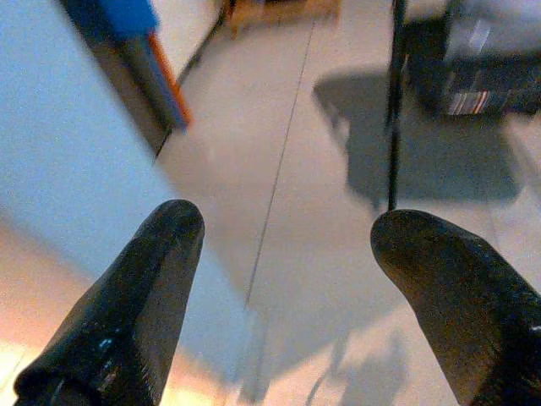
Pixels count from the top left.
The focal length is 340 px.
Which object lies further away from the lens, point <392, 170> or point <466, 392>?
Options: point <466, 392> | point <392, 170>

point <392, 170>

If I'm looking through this camera, how far away is point <448, 299>?
Options: 0.072 m | 0.049 m | 0.106 m

0.072 m

What depth does the camera see point <336, 139> at?
Options: 2.656 m | 4.241 m | 1.041 m | 1.663 m

1.041 m

quick check: point <48, 60> or point <454, 201> closer to cam?
Options: point <454, 201> | point <48, 60>

point <48, 60>

At what distance from the camera does point <437, 168> appear?
Options: 0.898 m | 1.434 m

0.898 m

Measure how far point <448, 299> and point <437, 168> are from each other.
Options: 0.923 m | 0.425 m

0.923 m

